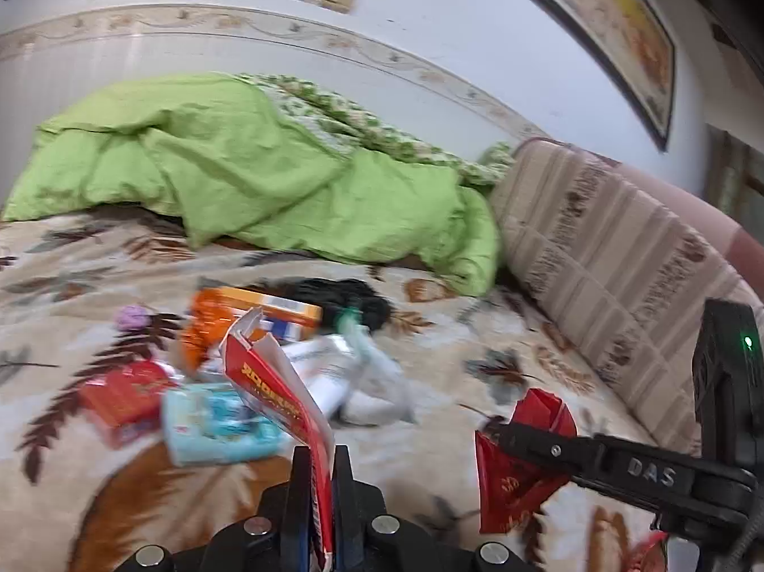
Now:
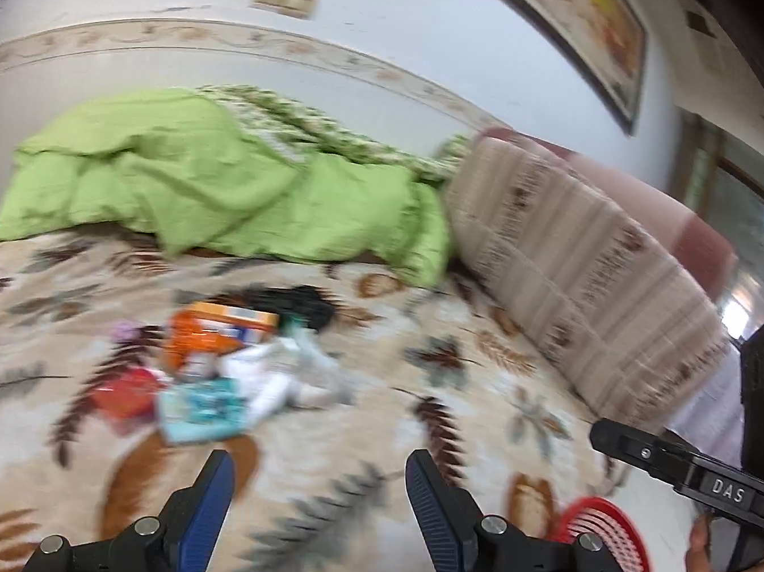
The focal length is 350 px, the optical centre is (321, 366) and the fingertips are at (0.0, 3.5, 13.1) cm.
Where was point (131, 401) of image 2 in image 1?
[131, 402]
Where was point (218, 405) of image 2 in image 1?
[244, 414]
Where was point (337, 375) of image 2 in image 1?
[399, 383]
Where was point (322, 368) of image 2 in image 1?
[381, 374]
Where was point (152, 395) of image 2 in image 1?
[159, 395]
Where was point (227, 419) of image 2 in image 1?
[255, 434]
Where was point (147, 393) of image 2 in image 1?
[153, 393]
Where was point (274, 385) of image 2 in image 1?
[319, 391]
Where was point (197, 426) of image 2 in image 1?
[215, 440]
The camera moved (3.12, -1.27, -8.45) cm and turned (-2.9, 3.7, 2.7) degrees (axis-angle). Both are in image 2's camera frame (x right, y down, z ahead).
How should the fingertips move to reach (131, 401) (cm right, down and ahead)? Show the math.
Same point in image 1: (131, 402)
Lens distortion: too large to triangulate
Estimated depth: about 29.8 cm
Right of the camera: about -18.2 cm
Down from the camera: about 3.4 cm
Offset = (right, down, depth) - fingertips = (-18.2, 3.4, 29.8) - (0.0, 3.5, 13.1) = (-18.2, -0.1, 16.7) cm
Between the fingers? no
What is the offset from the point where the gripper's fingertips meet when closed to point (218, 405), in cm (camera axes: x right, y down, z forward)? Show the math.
Same point in image 1: (244, 414)
Lens distortion: small
Corrected for the turn = (244, 414) rotated by (2.9, -3.7, -2.7) degrees = (222, 401)
Disparity in x = 222 - 218 = 4 px, too small to triangulate
Estimated depth: about 31.8 cm
Right of the camera: about -9.7 cm
Down from the camera: about 3.7 cm
Offset = (right, down, depth) - fingertips = (-9.7, 3.7, 31.8) - (0.0, 3.5, 13.1) = (-9.7, 0.2, 18.7) cm
Between the fingers? no
